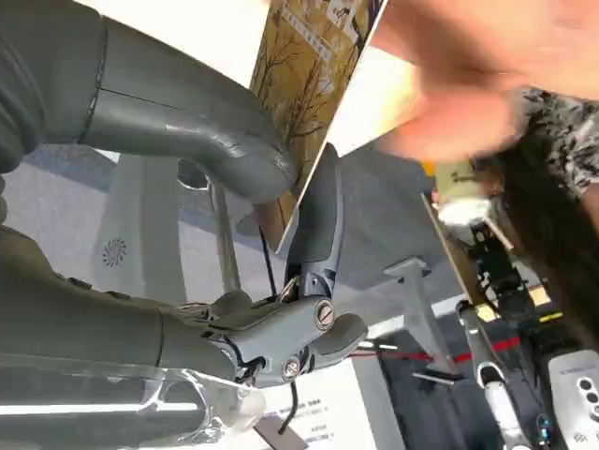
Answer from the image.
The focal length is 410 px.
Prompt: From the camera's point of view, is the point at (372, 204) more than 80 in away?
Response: yes

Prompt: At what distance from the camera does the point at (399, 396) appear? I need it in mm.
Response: 5658 mm, roughly.

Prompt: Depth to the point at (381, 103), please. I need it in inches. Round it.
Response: It's roughly 21 in from the lens.

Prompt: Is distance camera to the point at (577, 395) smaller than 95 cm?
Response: no

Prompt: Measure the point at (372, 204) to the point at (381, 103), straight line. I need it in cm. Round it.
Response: My estimate is 203 cm.

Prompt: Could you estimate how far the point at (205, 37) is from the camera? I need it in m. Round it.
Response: 0.38 m.

